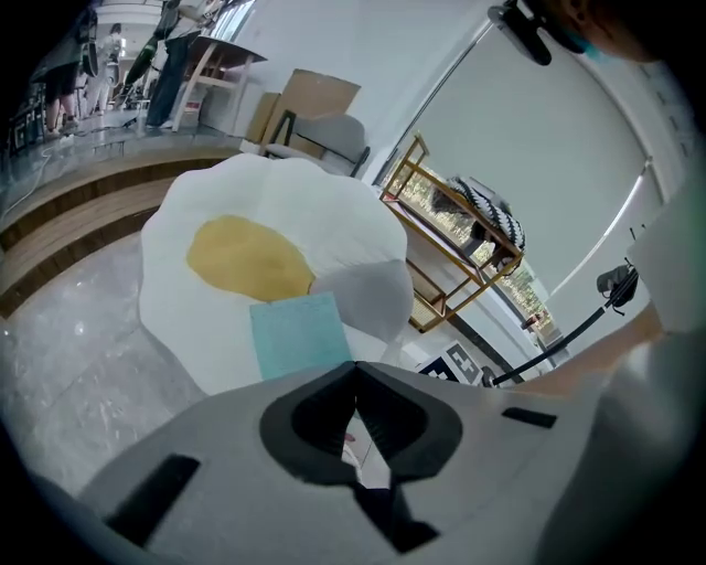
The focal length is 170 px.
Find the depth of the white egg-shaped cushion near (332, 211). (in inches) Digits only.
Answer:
23
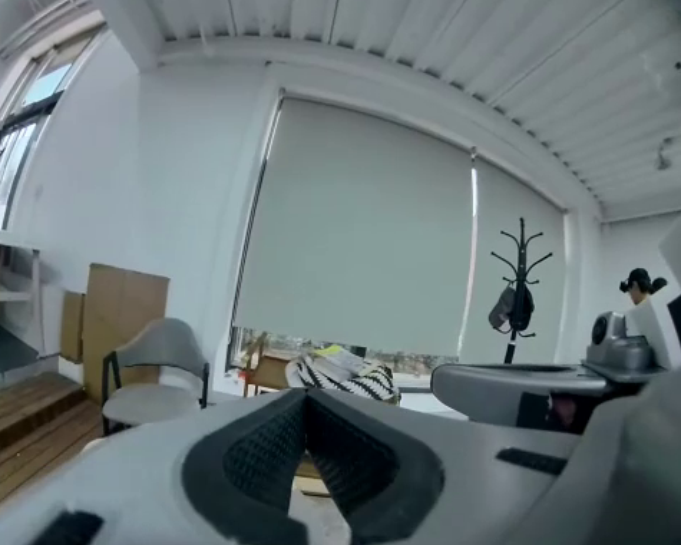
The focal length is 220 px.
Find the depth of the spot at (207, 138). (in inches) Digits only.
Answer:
43
